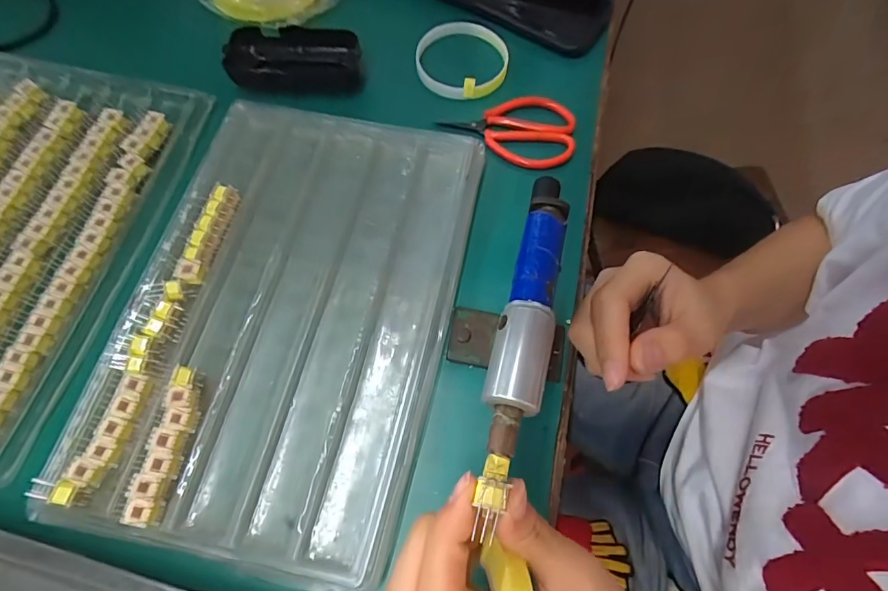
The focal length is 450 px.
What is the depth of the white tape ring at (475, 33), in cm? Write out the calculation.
Opposite edges: (415, 61), (509, 61)
True size ≈ 8.5 cm
Size in the image = 509 − 415 = 94 px
Depth = focal length × true size ÷ size in the image = 450 × 8.5 ÷ 94 = 40.7 cm
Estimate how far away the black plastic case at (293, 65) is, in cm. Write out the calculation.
Opposite edges: (222, 60), (362, 61)
True size ≈ 12.3 cm
Size in the image = √((362 − 222)² + (61 − 60)²) = 140 px
Depth = focal length × true size ÷ size in the image = 450 × 12.3 ÷ 140 = 39.5 cm
